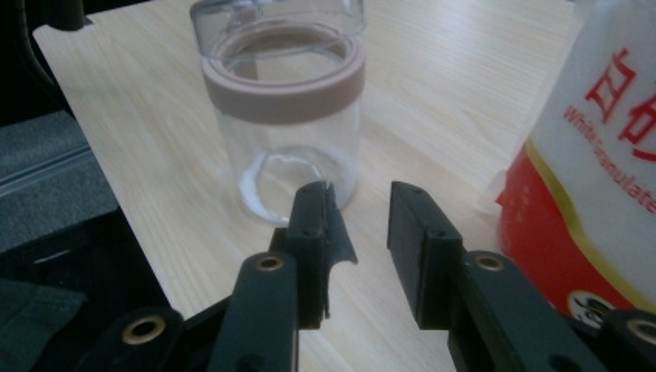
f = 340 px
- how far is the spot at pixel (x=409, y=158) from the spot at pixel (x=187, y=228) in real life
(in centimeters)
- I'd say 15.9 centimeters.
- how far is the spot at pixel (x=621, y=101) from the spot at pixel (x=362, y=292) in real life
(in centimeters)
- I'd say 13.3 centimeters.
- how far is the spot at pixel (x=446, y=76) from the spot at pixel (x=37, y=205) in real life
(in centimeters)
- I'd say 128.1 centimeters.
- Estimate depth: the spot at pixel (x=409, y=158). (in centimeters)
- Roughly 24.8 centimeters.
